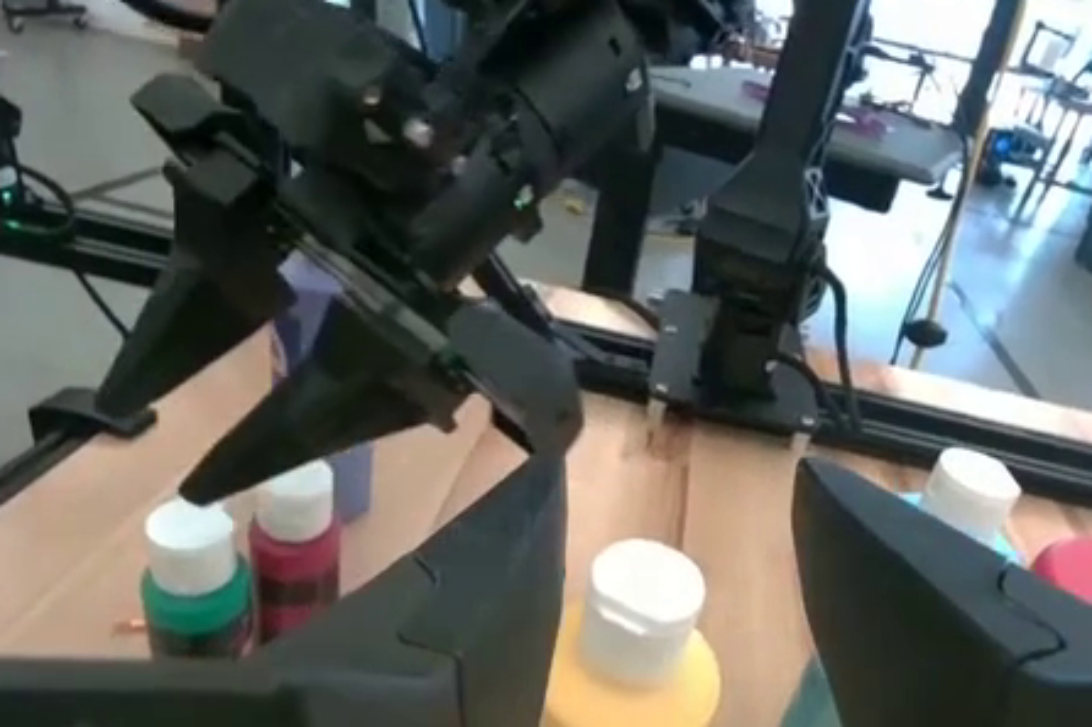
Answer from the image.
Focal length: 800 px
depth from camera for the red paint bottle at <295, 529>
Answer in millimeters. Approximately 289 millimeters.
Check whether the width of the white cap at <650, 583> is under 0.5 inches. No
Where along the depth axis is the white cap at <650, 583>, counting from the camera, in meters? It's 0.184 meters away.
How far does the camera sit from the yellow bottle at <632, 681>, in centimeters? Approximately 18.6 centimeters.
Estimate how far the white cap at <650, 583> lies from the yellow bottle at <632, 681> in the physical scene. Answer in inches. About 0.9 inches, straight-line.
